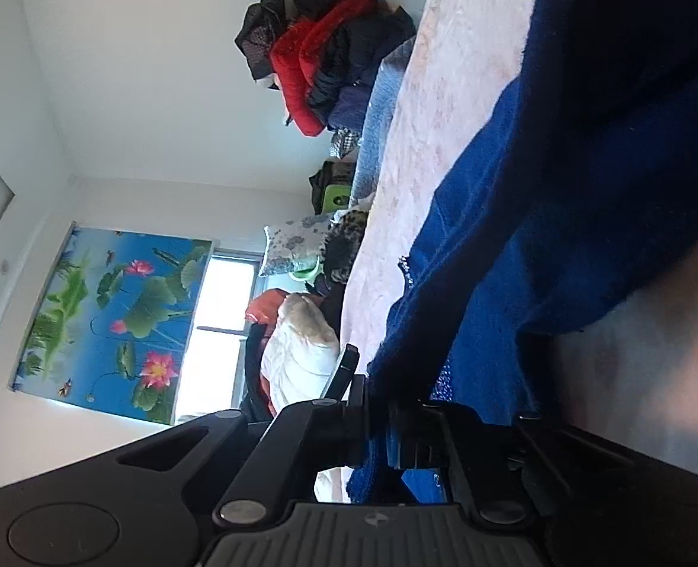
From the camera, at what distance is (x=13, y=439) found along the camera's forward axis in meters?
1.879

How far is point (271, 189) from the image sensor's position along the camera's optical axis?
307.7cm

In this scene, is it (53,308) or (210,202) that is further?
(210,202)

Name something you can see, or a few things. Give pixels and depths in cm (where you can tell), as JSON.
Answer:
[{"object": "window", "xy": [227, 334]}, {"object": "bedspread", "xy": [470, 32], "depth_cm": 29.2}, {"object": "sweater", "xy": [647, 150]}]

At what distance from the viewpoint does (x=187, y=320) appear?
2454 mm

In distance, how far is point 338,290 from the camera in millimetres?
930

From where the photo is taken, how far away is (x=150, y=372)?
7.383 feet

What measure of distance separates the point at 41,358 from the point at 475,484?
2853 mm

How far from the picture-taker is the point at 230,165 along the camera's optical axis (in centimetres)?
289.6

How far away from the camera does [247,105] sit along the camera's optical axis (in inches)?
97.33

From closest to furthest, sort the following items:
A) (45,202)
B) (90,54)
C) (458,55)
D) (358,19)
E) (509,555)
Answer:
(509,555) < (458,55) < (358,19) < (90,54) < (45,202)

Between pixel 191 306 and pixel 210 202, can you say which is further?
pixel 210 202

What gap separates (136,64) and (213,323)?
1647 mm

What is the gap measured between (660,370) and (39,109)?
340.8 centimetres

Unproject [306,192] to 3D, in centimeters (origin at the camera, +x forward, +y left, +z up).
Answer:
(305.0, 30.0, 63.8)

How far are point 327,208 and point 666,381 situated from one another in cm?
256.5

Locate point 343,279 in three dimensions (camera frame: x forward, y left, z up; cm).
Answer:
(83.0, 1.0, 0.8)

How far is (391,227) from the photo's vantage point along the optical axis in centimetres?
53.1
